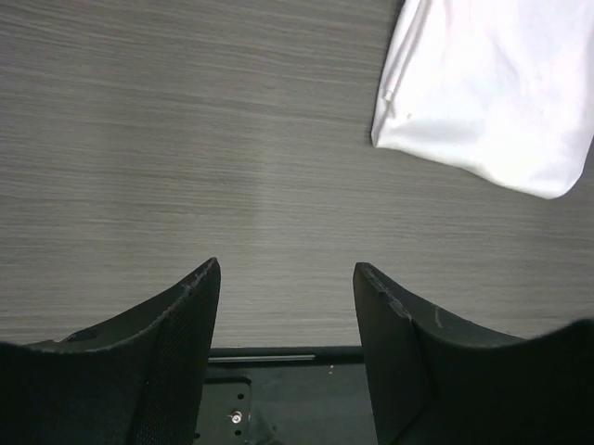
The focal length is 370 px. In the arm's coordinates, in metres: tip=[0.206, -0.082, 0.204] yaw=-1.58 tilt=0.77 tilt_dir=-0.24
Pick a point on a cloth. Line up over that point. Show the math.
Cloth: pixel (485, 95)
Where the gripper would land: (245, 217)
Offset right in the picture: about 0.238 m
Offset up in the picture: about 0.118 m
Picture right, in the arm's axes = (cos(yaw), sin(yaw)) = (cos(-1.58), sin(-1.58)) = (-0.009, -1.000)
Picture up, in the arm's axes = (-sin(yaw), cos(yaw)) = (1.000, -0.009)
Move = offset right * picture right + offset up * picture up = 0.238 * (-0.009, -1.000) + 0.118 * (1.000, -0.009) = (0.116, -0.239) m
Target = tip + move = (0.206, -0.082) + (0.116, -0.239) = (0.322, -0.321) m
Distance to move = sqrt(0.116^2 + (-0.239)^2) = 0.266 m
Lined up already (within 0.02 m)? 0.266 >= 0.02, so no
